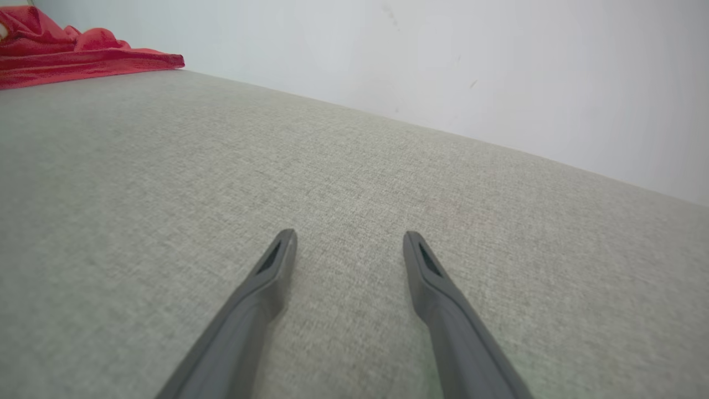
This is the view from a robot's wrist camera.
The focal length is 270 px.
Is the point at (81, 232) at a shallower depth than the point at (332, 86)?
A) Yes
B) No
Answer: A) Yes
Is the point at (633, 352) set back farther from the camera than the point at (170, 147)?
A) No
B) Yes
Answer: A) No
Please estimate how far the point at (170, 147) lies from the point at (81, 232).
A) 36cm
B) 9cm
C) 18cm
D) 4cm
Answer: B) 9cm
